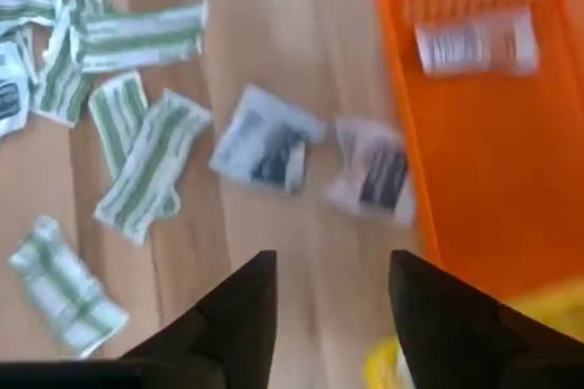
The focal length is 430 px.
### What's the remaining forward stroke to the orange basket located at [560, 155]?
11.3 cm along the approach axis.

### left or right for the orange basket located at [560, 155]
Right.

